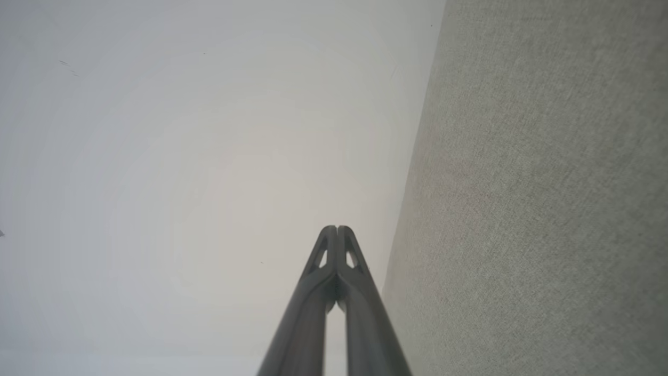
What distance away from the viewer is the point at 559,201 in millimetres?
134

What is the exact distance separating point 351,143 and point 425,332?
347mm

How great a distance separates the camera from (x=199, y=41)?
427 millimetres

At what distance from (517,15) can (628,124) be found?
104mm

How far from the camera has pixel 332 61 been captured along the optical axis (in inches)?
18.42

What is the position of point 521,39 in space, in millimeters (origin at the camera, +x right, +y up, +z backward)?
(116, 92, -159)

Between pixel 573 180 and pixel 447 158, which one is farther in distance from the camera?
pixel 447 158

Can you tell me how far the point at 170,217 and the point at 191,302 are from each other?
25.2cm

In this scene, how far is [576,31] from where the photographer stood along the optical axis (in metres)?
0.12

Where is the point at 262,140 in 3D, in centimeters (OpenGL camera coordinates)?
(-13.8, 9.1, -51.4)

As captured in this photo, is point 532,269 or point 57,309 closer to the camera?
point 532,269

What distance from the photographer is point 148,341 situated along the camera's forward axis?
706 millimetres

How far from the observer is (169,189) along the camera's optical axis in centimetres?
52.4

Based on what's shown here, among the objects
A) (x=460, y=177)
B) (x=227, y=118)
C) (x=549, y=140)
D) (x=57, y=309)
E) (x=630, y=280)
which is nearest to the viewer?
(x=630, y=280)

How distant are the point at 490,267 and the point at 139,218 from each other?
0.62 metres

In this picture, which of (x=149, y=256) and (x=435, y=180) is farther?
(x=149, y=256)

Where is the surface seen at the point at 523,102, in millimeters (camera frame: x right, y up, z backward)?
(115, 52, -158)

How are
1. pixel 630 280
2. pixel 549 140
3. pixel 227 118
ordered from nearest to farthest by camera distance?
pixel 630 280 < pixel 549 140 < pixel 227 118

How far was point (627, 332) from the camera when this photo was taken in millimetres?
102

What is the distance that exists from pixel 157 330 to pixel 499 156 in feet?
2.87

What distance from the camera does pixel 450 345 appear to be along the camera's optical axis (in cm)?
24.8

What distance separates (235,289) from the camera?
66.2cm

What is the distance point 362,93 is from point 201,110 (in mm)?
292
